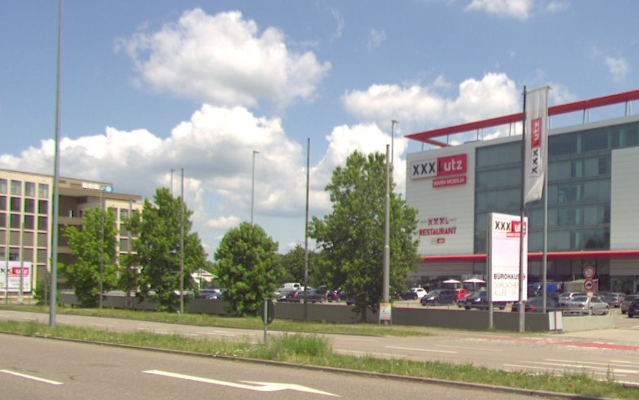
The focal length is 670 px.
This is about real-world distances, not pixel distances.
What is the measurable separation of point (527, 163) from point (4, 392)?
24679mm

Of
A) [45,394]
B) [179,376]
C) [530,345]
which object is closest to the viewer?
[45,394]

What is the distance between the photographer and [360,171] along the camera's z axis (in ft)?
132

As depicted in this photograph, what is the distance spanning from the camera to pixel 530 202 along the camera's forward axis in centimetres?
2952

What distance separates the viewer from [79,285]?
2812 inches

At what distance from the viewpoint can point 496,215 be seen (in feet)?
105

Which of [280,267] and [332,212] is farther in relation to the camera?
[280,267]

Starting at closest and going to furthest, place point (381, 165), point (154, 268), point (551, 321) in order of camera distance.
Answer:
point (551, 321), point (381, 165), point (154, 268)

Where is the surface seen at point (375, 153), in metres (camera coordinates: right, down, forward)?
(3.37, -2.61, 39.74)

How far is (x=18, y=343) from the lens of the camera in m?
21.9

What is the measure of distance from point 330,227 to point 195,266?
2346 centimetres

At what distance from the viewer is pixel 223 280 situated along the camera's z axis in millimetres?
48439

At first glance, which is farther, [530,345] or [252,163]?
[252,163]

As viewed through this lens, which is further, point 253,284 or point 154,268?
point 154,268

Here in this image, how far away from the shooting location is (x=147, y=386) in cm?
1059

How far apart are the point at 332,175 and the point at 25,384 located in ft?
98.4

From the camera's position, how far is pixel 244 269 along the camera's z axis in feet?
161

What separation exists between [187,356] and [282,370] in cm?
383

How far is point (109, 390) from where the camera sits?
10498 millimetres

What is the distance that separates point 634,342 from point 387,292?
14.2 meters

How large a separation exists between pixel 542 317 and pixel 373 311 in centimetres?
1013

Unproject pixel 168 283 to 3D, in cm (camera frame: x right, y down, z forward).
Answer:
(-1253, 696, 5886)

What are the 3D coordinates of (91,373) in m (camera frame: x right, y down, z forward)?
(-4.10, 3.10, 12.77)
